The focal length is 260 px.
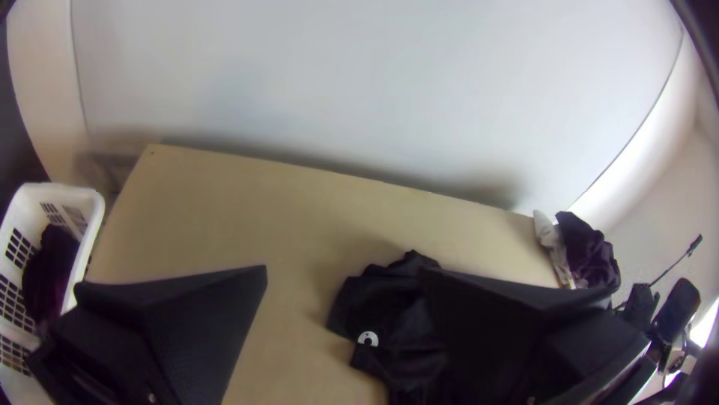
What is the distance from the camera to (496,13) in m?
0.335

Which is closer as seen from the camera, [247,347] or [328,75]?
[247,347]

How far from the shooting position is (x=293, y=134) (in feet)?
1.911

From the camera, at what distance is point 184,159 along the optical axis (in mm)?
430

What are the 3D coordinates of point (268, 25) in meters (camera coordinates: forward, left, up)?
(0.377, 0.135, 0.336)

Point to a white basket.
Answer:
(93, 217)

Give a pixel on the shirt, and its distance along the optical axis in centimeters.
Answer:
(390,323), 33.4 centimeters

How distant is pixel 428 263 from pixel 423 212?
0.439 ft

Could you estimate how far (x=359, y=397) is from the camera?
0.278m

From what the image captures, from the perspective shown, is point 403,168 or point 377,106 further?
point 403,168

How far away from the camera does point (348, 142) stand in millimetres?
610

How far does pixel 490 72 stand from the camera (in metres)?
0.447

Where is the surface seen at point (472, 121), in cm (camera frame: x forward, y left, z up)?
(55.4, -32.5, 21.3)

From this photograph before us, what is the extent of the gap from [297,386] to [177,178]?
15.51 inches

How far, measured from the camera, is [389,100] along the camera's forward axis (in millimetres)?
517

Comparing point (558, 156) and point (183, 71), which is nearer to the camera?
point (183, 71)

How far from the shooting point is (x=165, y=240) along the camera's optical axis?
0.328m

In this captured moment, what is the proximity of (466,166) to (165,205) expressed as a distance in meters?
0.736

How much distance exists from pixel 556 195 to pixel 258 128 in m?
1.115
